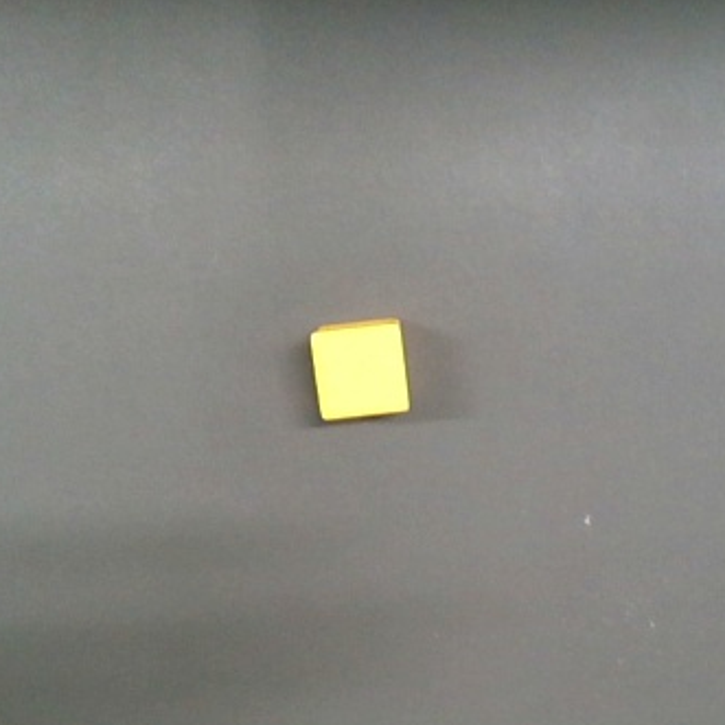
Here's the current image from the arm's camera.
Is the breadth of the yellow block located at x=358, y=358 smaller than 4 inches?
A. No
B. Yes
B.
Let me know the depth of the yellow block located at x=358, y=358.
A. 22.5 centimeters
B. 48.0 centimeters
B.
